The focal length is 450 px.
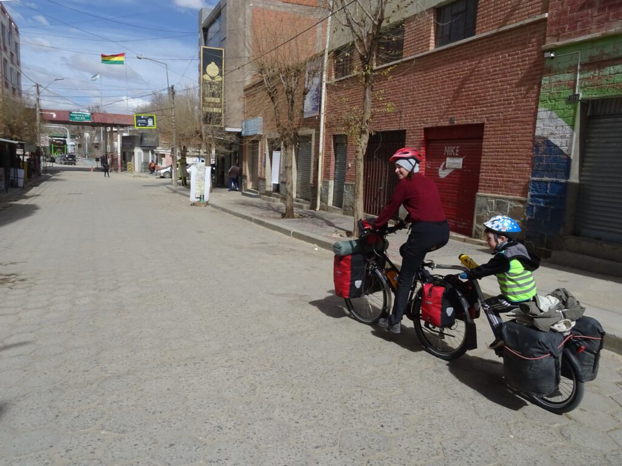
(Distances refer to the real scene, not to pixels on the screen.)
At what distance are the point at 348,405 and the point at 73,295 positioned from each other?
13.6 feet

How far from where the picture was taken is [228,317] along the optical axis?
5.05 metres

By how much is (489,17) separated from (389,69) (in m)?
2.36

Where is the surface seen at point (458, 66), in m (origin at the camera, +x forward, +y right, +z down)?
(10.74, 3.50, -3.93)

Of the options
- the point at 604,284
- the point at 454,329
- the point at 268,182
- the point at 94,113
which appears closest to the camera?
the point at 454,329

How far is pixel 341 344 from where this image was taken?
14.4 ft

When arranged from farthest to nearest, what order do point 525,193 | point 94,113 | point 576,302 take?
point 94,113 → point 525,193 → point 576,302

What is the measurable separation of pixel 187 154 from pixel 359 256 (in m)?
48.4

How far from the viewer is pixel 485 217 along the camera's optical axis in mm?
9938

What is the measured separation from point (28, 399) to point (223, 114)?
76.1 ft

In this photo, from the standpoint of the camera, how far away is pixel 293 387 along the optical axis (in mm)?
3482

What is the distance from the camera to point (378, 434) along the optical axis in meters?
2.89

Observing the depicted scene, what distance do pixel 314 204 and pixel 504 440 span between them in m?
14.7

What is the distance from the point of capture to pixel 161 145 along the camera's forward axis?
53094 mm

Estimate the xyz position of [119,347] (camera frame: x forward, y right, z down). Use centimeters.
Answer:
(416, -175, 104)

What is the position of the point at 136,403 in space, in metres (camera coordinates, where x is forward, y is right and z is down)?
(3.17, -1.21, 1.19)

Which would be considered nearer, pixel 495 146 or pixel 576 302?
pixel 576 302

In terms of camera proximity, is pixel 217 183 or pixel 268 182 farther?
pixel 217 183

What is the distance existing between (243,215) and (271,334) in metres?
11.3

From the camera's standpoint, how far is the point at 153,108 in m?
49.5

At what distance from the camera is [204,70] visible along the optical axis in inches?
941

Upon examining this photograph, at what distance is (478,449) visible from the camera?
9.14 feet

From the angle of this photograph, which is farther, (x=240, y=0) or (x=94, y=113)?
(x=94, y=113)
